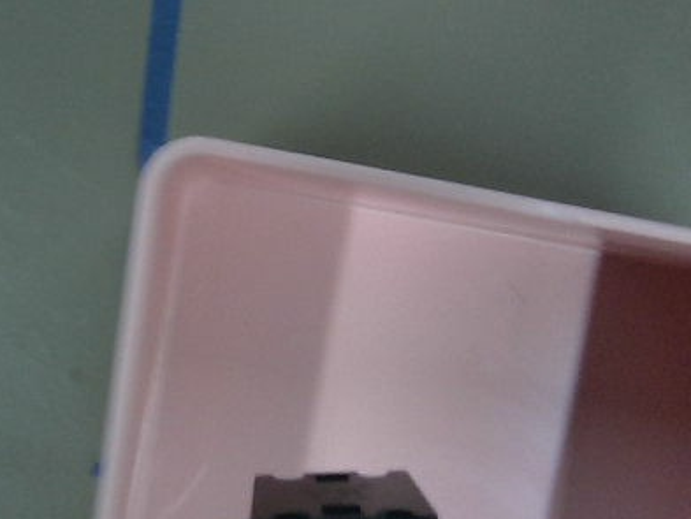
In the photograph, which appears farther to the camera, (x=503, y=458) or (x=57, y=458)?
(x=503, y=458)

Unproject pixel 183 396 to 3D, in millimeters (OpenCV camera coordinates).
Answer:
(-59, 50, 294)

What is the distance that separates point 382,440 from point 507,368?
0.055 m

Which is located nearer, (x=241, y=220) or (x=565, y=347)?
(x=241, y=220)

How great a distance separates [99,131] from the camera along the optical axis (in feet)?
0.926

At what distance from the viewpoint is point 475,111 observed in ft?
1.006

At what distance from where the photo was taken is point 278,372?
0.300m

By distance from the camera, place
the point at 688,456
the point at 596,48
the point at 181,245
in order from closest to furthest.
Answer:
1. the point at 181,245
2. the point at 596,48
3. the point at 688,456

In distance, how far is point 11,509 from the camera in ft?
0.954

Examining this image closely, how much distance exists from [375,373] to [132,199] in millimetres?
110

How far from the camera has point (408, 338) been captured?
309 mm

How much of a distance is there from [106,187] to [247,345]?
7.6 cm

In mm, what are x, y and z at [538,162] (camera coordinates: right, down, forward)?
(72, -36, 313)

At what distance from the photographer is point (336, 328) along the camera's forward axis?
11.91 inches

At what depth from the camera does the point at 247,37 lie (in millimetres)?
288

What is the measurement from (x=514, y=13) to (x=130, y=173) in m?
0.150

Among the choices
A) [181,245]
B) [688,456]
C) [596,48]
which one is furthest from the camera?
[688,456]

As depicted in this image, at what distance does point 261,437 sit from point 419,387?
0.206 ft

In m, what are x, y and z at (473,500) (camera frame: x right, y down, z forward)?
(0.050, 0.094, 0.322)

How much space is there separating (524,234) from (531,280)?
1.8 centimetres

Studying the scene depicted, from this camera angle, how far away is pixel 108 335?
28.9 centimetres

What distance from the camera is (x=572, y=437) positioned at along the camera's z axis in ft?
1.071
